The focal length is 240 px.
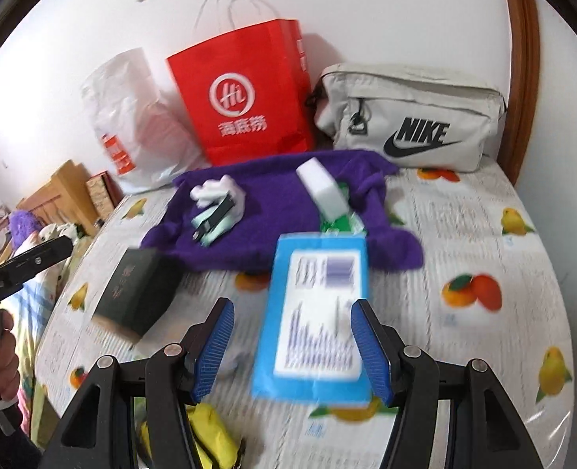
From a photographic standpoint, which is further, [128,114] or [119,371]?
[128,114]

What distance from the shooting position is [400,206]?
327 mm

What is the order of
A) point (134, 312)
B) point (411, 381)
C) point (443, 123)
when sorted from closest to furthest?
point (411, 381) < point (134, 312) < point (443, 123)

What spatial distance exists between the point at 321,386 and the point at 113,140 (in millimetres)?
538

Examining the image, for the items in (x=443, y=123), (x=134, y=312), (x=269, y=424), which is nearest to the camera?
(x=269, y=424)

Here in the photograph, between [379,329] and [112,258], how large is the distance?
1.572ft

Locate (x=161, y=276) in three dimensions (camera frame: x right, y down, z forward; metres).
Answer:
(-0.159, 0.051, 0.270)

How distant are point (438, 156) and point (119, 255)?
1.983 ft

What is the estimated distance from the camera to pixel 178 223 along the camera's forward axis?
1.232 feet

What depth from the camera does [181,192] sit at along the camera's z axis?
41.2 cm

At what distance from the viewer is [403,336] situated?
0.205 metres

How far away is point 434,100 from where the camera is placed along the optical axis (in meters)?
0.297

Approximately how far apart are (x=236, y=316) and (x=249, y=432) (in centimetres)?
13.2

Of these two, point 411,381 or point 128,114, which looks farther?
point 128,114

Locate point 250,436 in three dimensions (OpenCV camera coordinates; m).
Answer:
(-0.036, 0.186, 0.165)

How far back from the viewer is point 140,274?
0.251 metres

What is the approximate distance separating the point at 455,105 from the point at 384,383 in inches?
16.60

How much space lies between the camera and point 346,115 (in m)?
0.374

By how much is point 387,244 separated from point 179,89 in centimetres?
45.1

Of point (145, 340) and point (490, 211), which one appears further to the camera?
point (490, 211)

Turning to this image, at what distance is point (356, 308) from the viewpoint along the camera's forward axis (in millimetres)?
110

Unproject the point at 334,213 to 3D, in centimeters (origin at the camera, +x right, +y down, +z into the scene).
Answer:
(5.5, -2.5, 29.0)

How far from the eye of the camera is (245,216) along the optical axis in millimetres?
367
